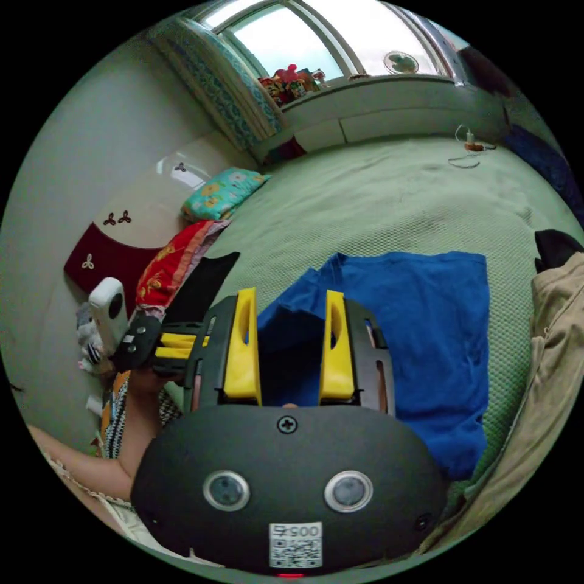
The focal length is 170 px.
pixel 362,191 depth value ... 18.9 inches
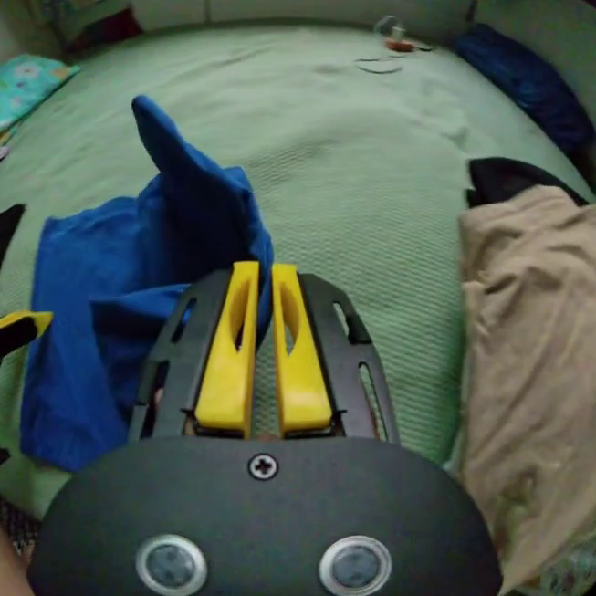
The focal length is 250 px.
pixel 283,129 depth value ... 15.8 inches
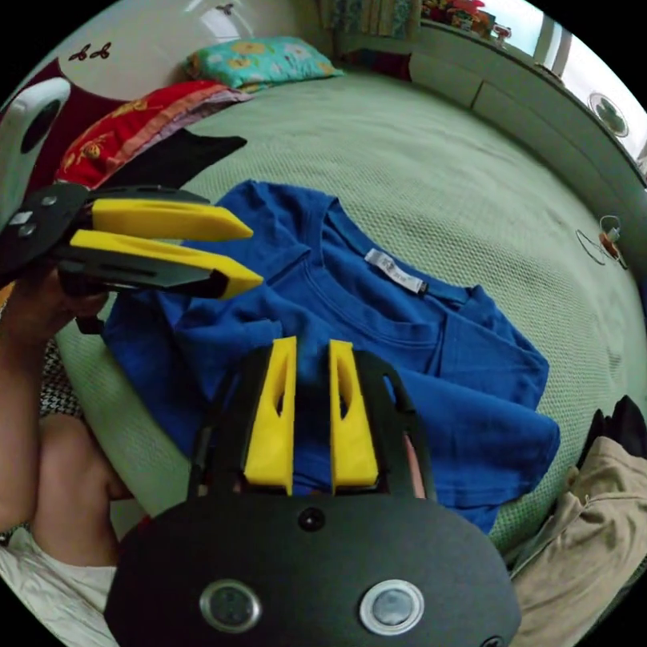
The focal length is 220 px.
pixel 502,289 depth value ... 10.2 inches
